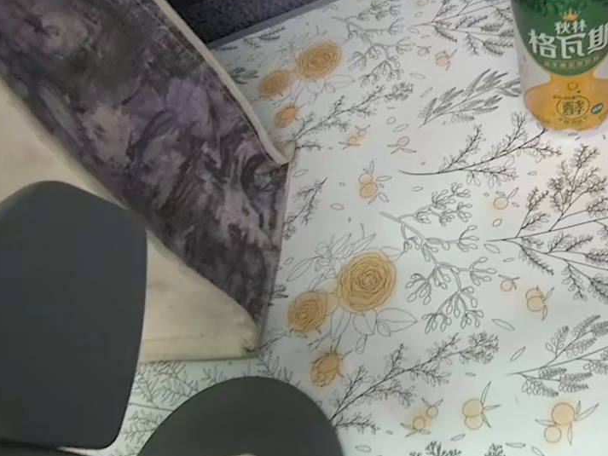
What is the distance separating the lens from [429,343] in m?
0.327

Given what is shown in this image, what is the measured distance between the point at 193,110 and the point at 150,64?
0.108 ft

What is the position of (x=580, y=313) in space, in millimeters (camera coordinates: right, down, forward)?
(156, 45, 296)

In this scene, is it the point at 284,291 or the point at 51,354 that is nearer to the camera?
the point at 51,354

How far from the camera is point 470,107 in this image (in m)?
0.402

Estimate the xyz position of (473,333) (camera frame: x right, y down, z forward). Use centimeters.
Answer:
(9.9, 5.7, 31.8)

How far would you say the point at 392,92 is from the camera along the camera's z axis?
0.440m

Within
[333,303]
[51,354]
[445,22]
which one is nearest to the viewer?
[51,354]

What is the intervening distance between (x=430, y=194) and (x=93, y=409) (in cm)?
22.9

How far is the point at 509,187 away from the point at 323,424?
0.180m

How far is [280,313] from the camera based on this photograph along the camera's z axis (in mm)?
383

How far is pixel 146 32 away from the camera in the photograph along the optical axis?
1.231 feet

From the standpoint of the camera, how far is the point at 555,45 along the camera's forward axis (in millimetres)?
295

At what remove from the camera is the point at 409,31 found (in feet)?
1.527

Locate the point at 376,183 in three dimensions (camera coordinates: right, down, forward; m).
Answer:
(0.054, -0.029, 0.403)

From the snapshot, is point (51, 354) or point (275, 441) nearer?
point (51, 354)

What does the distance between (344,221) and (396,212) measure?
37 millimetres

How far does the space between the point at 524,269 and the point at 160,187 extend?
0.220 m

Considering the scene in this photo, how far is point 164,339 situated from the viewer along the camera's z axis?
0.398 meters

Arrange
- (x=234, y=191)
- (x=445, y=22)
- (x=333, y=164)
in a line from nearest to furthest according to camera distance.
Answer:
(x=234, y=191) → (x=333, y=164) → (x=445, y=22)

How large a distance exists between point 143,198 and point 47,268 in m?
0.128

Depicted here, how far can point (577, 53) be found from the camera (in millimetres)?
293

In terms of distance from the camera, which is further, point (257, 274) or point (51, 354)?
point (257, 274)
